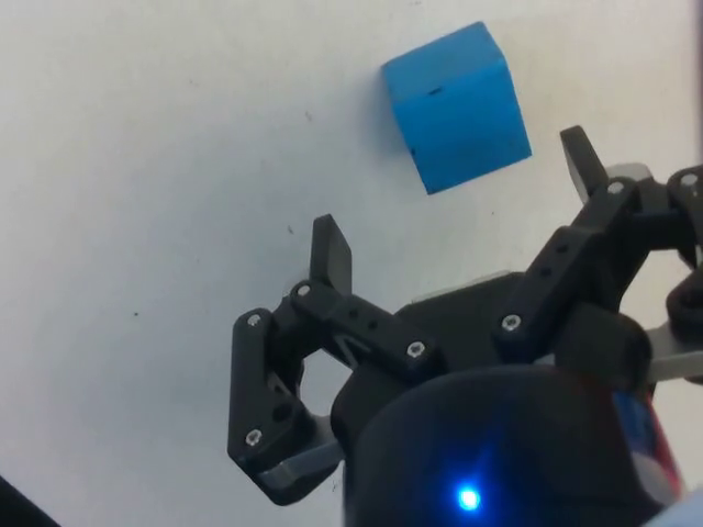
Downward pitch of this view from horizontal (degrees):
52 deg
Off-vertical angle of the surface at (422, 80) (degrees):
0 deg
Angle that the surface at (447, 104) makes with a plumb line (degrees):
88 deg
